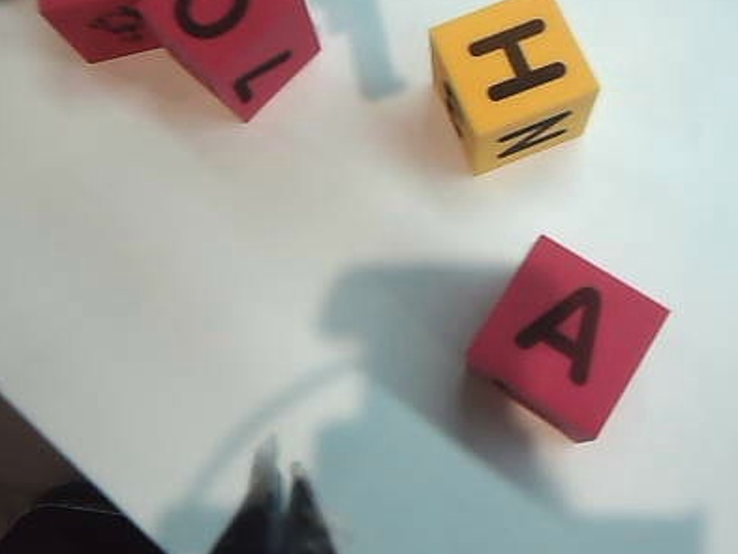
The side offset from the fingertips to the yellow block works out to 62 millimeters right.
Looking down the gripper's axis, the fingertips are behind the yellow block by 233 millimeters.
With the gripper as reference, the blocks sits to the left.
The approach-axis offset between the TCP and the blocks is 269 millimeters.
